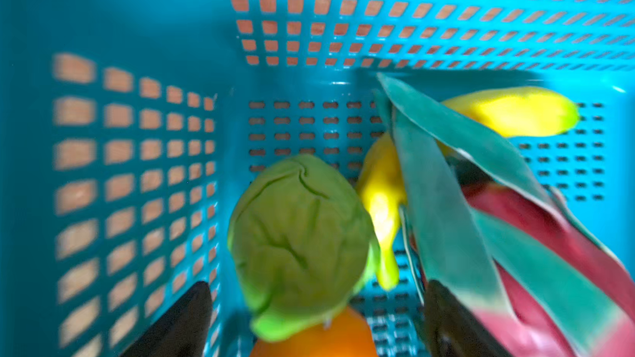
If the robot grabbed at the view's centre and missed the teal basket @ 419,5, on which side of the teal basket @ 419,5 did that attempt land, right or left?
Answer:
left
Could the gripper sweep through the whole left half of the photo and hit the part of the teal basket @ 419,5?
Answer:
no
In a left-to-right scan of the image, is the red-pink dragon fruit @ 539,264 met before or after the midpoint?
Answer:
after
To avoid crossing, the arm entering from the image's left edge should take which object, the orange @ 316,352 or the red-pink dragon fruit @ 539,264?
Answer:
the orange
